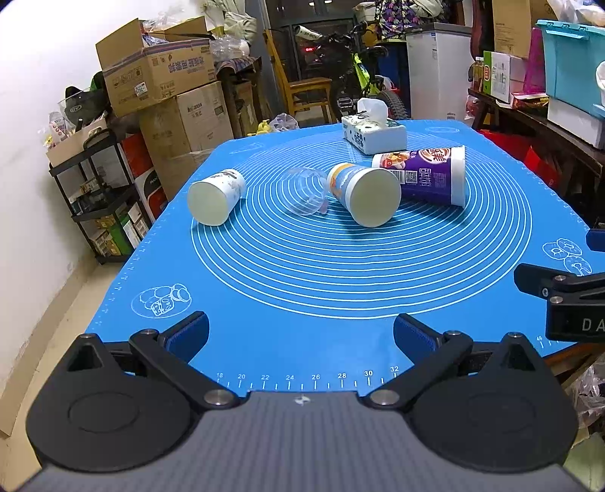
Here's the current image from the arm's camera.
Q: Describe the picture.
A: A black gripper faces a table covered with a blue mat holding several cups and a tissue box, with cardboard boxes, a chair and a bicycle behind it.
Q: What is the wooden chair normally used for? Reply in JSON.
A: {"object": "wooden chair", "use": "sitting on"}
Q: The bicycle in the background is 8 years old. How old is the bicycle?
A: 8 years old
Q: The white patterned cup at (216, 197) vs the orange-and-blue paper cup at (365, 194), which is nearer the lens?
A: The orange-and-blue paper cup.
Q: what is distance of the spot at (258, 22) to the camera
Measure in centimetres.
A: 169.6 centimetres.
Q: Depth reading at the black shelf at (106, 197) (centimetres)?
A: 91.6 centimetres.
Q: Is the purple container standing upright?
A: No, the purple container is lying on its side.
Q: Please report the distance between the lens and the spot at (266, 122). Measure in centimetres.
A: 181.3 centimetres.
